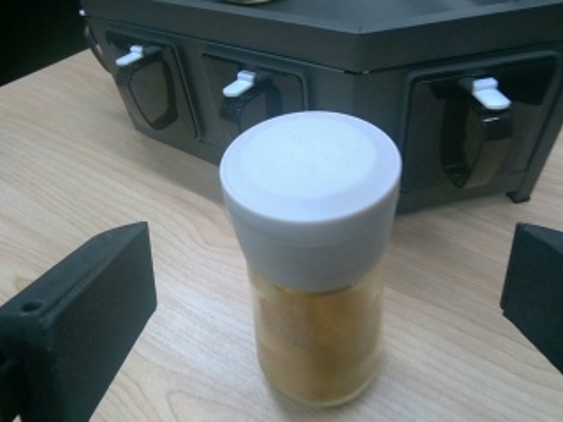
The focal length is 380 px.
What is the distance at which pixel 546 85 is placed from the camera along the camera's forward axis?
8.40 inches

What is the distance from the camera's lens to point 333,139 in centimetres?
13.2

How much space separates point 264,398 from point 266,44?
0.203 m

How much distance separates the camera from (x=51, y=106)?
1.614ft

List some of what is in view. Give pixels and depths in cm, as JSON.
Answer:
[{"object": "spice jar", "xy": [308, 255], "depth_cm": 11.8}]

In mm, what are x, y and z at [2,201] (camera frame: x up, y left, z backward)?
(9, 258, -360)

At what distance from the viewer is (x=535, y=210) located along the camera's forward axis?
0.281m

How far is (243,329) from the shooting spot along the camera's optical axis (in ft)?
0.788

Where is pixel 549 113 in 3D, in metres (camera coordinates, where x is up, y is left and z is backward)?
(0.061, -0.167, -0.231)

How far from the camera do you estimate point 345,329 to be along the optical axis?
15.4cm

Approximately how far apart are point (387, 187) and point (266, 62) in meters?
0.154

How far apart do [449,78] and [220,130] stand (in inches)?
6.99

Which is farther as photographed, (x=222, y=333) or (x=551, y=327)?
(x=222, y=333)

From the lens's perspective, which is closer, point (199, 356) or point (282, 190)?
point (282, 190)

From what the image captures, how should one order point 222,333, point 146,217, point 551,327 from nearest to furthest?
1. point 551,327
2. point 222,333
3. point 146,217

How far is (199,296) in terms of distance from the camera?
0.858 feet

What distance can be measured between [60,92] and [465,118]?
0.516m

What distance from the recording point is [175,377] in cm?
22.3
